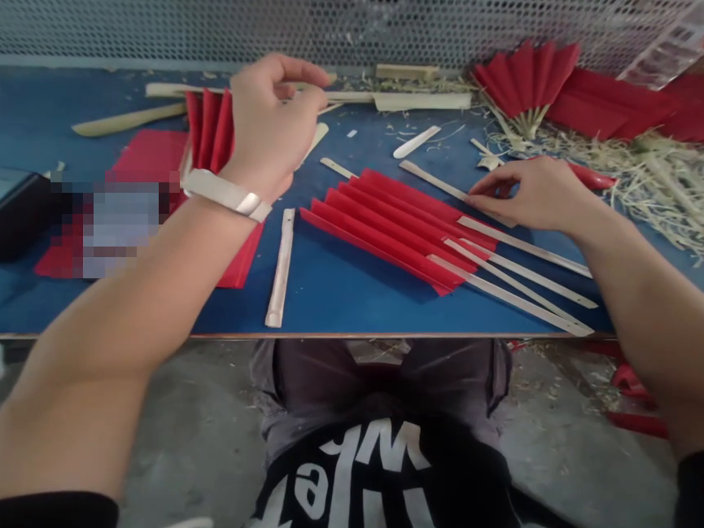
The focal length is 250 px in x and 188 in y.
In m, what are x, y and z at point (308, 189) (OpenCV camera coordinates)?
(-0.057, -0.130, 0.346)

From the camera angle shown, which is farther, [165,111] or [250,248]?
[165,111]

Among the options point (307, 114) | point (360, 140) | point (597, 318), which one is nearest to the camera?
point (307, 114)

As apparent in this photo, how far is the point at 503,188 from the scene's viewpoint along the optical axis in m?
0.330

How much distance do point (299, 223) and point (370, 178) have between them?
0.121 meters

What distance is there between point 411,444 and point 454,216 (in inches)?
17.22

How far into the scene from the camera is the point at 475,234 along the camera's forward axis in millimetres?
302

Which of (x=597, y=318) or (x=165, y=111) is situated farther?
(x=165, y=111)

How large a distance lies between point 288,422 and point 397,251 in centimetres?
43.3

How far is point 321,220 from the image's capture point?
30.0 centimetres

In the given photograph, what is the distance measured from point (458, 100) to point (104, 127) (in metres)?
0.550

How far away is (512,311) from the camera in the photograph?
0.834ft

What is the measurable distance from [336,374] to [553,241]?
1.447ft

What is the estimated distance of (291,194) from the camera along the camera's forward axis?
0.340 meters

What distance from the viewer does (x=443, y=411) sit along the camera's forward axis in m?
0.414

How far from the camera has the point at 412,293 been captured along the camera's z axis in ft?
0.869

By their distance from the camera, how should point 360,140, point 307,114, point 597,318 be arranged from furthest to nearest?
point 360,140 > point 597,318 > point 307,114

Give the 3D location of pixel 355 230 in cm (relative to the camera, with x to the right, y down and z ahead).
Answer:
(0.4, -5.0, 29.1)

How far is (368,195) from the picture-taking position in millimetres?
309

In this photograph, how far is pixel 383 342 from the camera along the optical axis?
40.35 inches

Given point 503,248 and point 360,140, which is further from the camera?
point 360,140

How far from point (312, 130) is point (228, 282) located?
0.209 meters

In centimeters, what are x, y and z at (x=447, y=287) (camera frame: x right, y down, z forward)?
(10.1, 3.3, 26.3)
